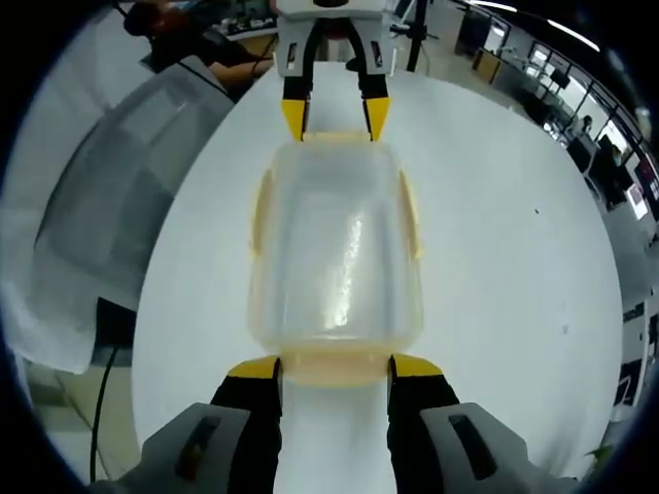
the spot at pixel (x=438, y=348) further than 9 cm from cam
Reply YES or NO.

YES

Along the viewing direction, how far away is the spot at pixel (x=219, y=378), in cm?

16.7 cm

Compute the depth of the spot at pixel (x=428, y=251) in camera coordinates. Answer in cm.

22.3 cm

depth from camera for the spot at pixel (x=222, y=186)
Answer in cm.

25.4 cm

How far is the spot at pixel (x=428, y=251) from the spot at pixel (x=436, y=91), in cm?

49.0 cm

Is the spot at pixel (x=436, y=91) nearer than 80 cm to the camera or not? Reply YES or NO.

YES

